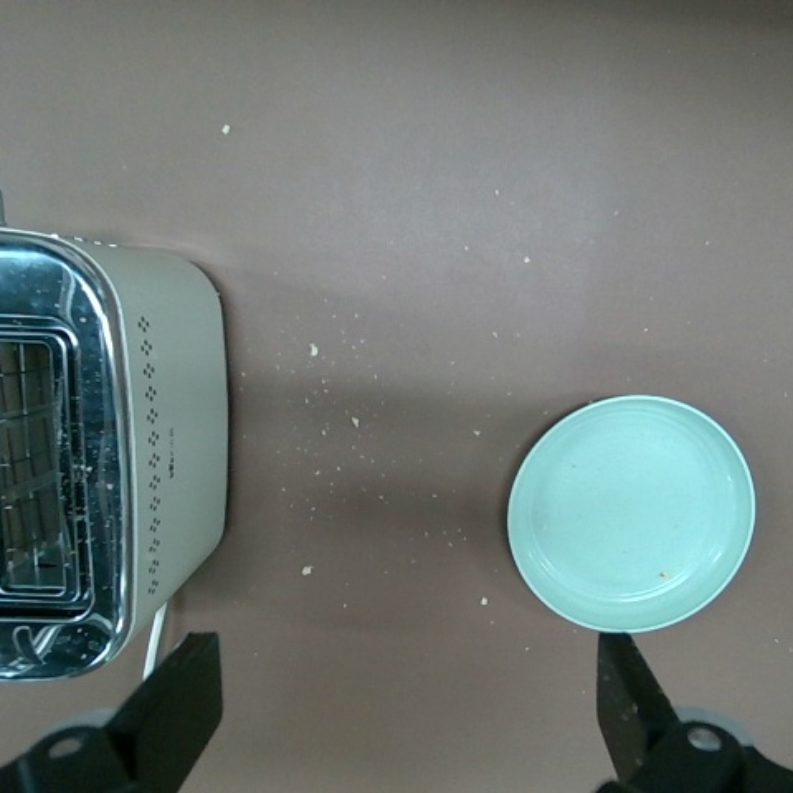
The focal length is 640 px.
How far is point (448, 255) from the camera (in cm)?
49.6
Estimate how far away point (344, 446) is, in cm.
52.0
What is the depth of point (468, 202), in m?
0.49
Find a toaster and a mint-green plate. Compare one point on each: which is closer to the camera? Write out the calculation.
Toaster: at (73, 433), depth ≈ 33.1 cm
Mint-green plate: at (631, 504), depth ≈ 52.6 cm
Depths: 33.1 < 52.6
Answer: toaster
